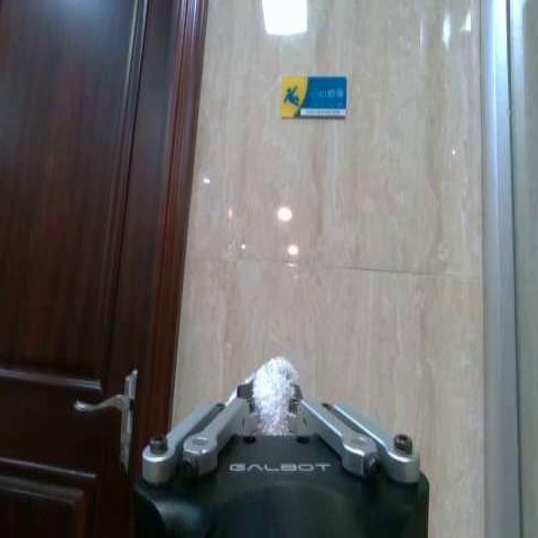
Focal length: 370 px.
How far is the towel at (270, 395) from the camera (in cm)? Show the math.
Real size ≈ 2.3 cm
Edges: (252, 395), (295, 395)
Apparent size = 295 - 252 = 43 px
Distance = focal length * real size / apparent size = 370 * 2.3 / 43 = 19.8 cm
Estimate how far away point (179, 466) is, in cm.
13.3
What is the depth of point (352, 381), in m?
0.606
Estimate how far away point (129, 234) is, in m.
0.800
